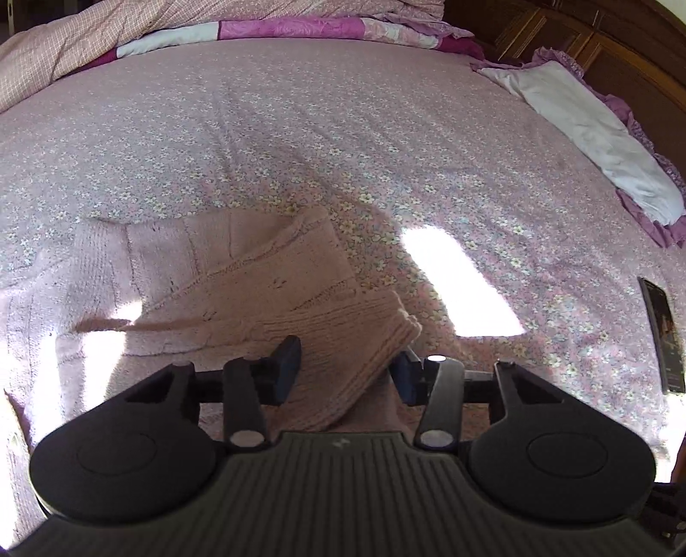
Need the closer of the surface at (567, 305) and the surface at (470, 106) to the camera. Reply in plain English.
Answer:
That would be the surface at (567, 305).
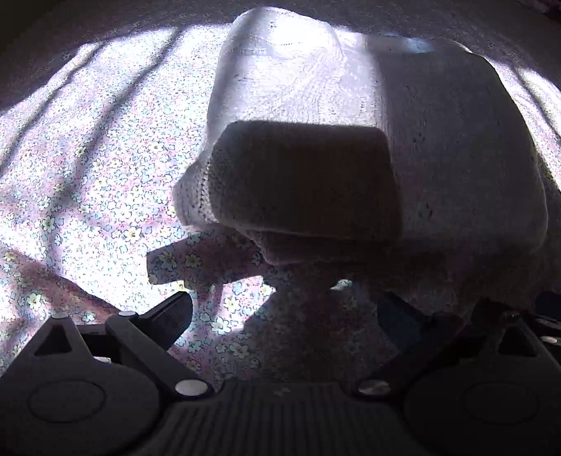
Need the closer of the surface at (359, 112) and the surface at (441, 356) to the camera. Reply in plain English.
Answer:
That would be the surface at (441, 356).
